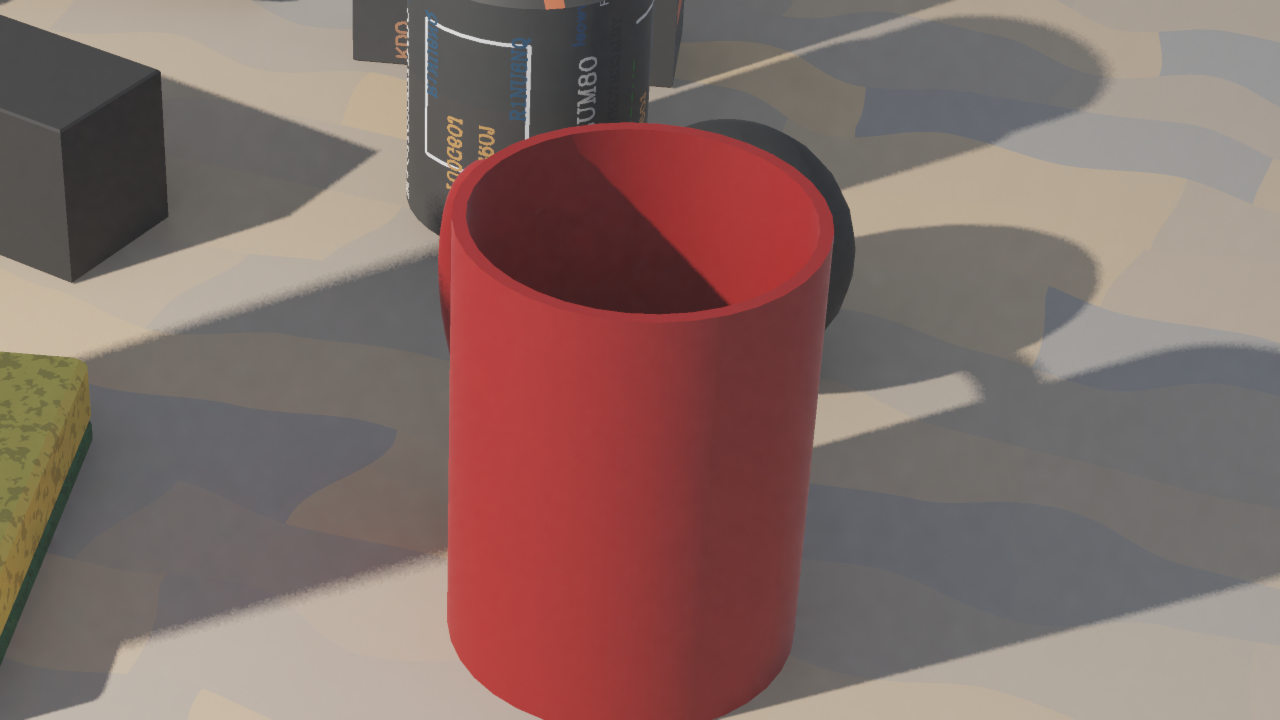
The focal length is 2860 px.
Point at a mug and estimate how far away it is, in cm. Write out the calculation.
Location: (630, 421)
Endpoints: (449, 421), (815, 421)
Apparent span = 815 − 449 = 366 px
Actual span ≈ 7.9 cm
Depth = focal length × actual span ÷ apparent span = 2860 × 7.9 ÷ 366 = 61.7 cm
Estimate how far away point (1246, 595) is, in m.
0.69
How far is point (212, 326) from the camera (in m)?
0.76
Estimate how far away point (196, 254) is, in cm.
78.8
